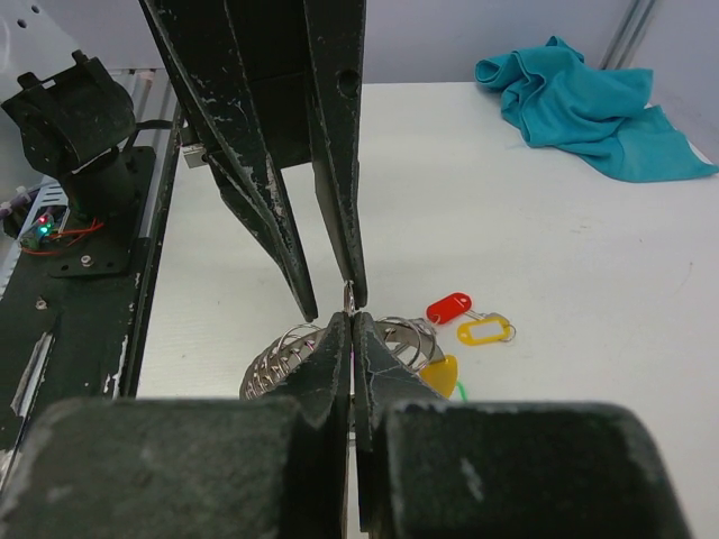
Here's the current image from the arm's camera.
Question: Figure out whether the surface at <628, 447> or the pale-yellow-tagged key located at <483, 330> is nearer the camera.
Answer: The surface at <628, 447>.

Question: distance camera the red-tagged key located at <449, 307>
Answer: About 40.7 cm.

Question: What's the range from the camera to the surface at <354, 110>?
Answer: About 14.6 cm.

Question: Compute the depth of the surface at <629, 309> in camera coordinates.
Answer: About 42.1 cm.

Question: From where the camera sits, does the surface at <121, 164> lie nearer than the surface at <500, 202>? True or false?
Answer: True.

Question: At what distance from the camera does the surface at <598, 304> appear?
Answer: About 42.1 cm.

